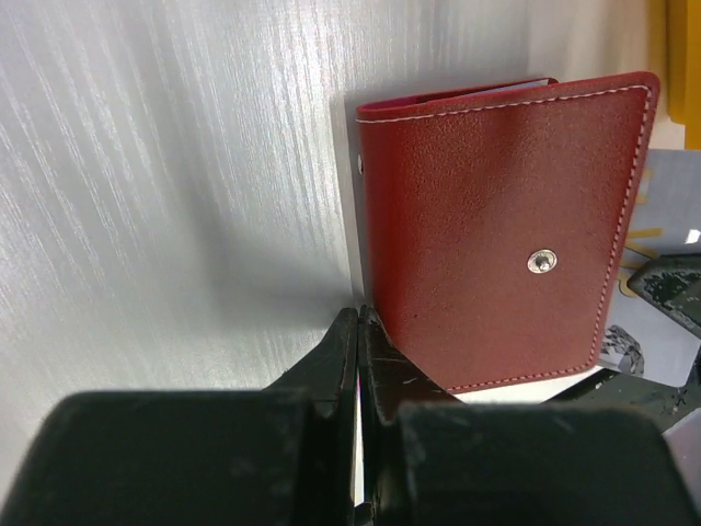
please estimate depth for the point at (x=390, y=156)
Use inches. That's 4.5 inches.
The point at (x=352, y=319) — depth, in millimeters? Around 129 millimeters.
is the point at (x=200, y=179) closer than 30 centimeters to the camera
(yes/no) Yes
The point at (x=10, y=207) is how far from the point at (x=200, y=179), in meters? Roughly 0.040 meters.
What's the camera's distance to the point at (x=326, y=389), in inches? I'd estimate 3.1 inches.
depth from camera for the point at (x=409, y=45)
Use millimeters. Approximately 119 millimeters.
